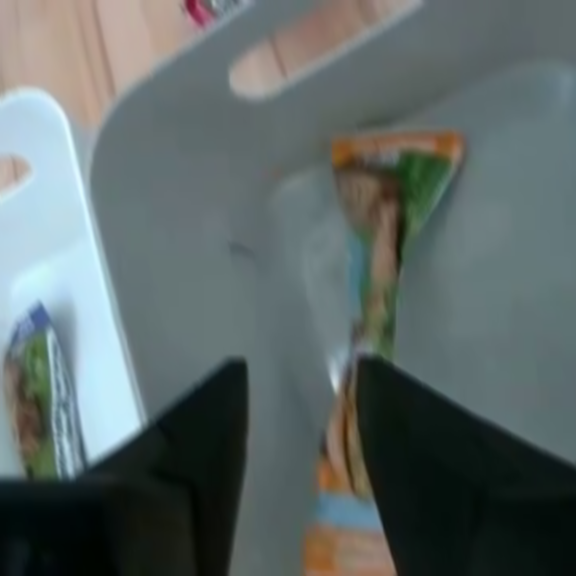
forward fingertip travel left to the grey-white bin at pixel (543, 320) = 1.7 inches
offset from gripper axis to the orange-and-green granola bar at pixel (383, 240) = 1.2 inches to the right; 0.6 inches up
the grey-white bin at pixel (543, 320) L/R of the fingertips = right
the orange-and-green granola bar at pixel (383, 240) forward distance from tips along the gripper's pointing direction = 2.6 inches
